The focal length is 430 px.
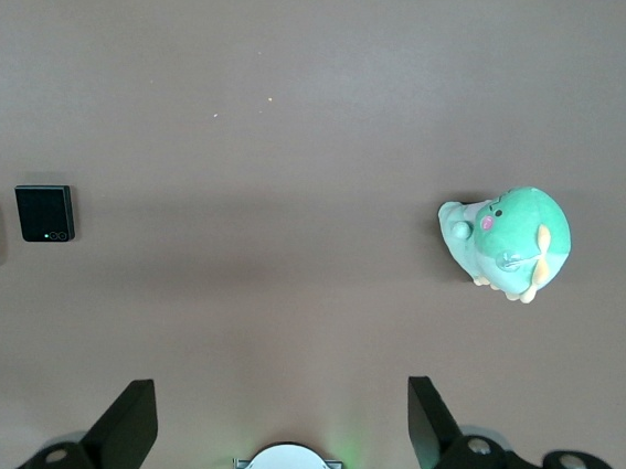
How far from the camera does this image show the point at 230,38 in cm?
57.5

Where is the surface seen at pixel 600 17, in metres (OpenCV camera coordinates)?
(0.388, -0.294, 0.571)

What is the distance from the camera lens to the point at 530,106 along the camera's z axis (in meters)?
0.599

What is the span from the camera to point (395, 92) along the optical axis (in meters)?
0.593

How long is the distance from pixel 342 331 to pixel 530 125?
41.4 centimetres

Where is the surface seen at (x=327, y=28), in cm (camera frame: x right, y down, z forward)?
(1.9, -27.9, 57.2)

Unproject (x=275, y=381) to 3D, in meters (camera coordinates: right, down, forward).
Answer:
(-0.062, 0.241, 0.702)

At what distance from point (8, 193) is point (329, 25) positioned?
1.727 ft

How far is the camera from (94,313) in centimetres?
67.1

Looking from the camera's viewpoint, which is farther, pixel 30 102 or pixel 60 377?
pixel 60 377

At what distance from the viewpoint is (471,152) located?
2.015 ft

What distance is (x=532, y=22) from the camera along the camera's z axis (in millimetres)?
572

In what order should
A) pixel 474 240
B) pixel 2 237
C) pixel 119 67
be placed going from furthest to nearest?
pixel 2 237 > pixel 119 67 > pixel 474 240

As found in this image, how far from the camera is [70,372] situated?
2.286ft

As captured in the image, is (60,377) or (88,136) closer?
(88,136)

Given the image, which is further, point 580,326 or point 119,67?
point 580,326

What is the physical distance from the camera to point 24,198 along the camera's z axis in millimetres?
608

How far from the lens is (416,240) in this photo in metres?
0.645

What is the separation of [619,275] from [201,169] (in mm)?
659

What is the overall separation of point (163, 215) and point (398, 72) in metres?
0.395

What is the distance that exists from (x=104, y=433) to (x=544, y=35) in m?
0.676

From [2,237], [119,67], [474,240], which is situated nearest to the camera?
[474,240]

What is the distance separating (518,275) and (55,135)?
0.641m
